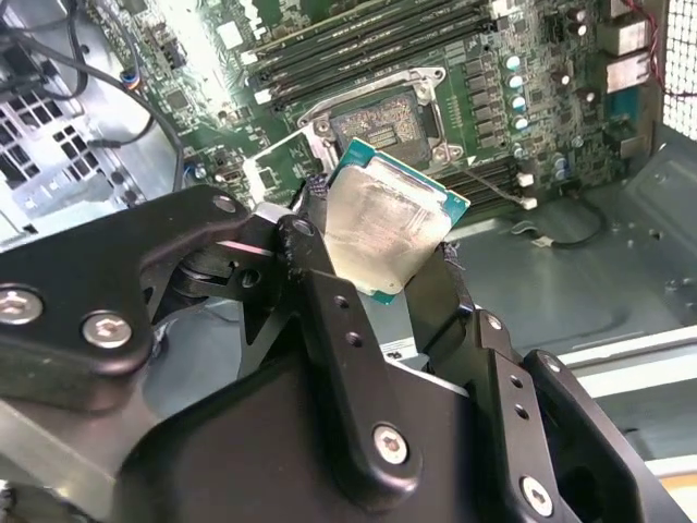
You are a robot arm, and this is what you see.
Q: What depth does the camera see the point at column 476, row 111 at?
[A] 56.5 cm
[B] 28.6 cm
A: B
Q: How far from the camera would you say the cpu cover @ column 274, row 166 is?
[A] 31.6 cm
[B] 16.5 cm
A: A
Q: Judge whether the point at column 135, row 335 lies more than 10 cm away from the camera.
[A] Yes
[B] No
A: B
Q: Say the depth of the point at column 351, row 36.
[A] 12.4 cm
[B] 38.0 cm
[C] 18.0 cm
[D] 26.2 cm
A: D
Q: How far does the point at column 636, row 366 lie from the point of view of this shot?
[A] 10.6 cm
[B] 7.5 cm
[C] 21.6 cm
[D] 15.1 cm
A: C
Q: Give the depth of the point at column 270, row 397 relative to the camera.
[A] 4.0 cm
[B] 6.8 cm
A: B
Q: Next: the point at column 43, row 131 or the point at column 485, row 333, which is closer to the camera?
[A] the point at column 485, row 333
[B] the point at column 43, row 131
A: A
